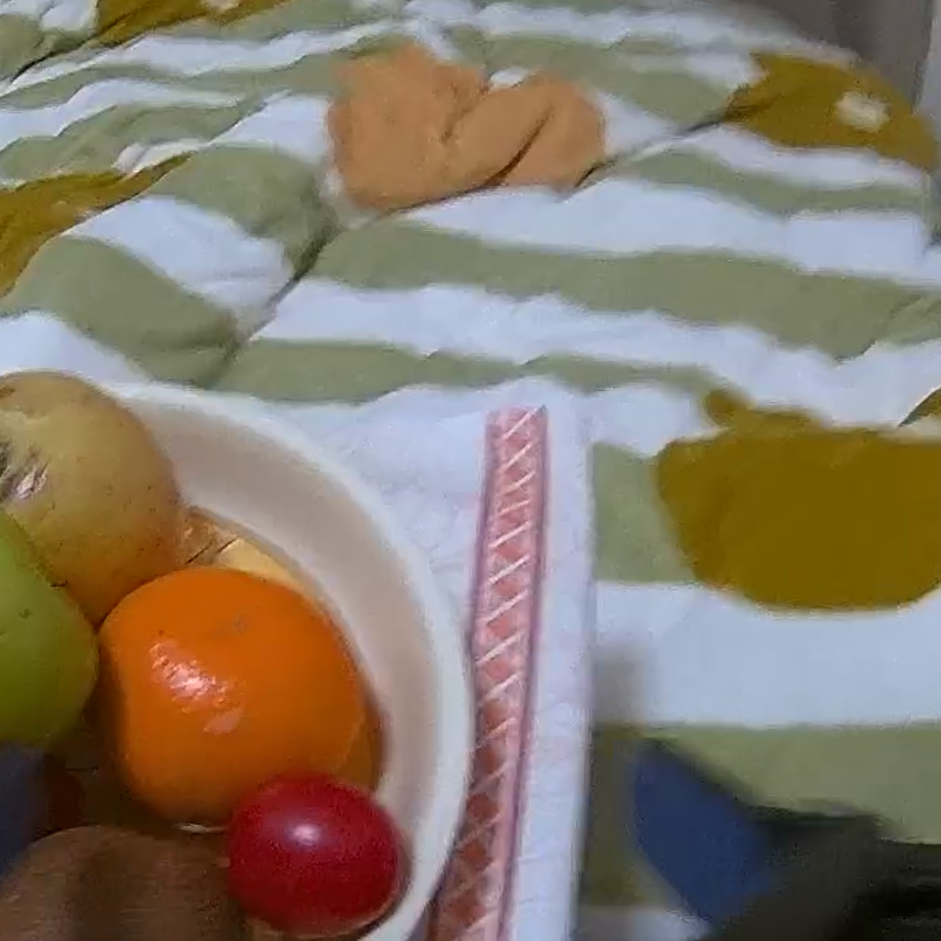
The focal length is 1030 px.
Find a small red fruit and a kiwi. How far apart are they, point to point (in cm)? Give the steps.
Small red fruit: pixel (313, 851), depth ≈ 17.3 cm
Kiwi: pixel (114, 940), depth ≈ 16.1 cm
Gap in the image plane ≈ 3.6 cm
Depth gap = 17.3 - 16.1 = 1.2 cm
Straight-line distance = √(gap in the image plane² + depth gap²) = √(3.6² + 1.2²) = 3.8 cm
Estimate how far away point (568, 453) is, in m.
0.30
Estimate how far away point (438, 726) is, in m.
0.20
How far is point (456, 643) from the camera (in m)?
0.21
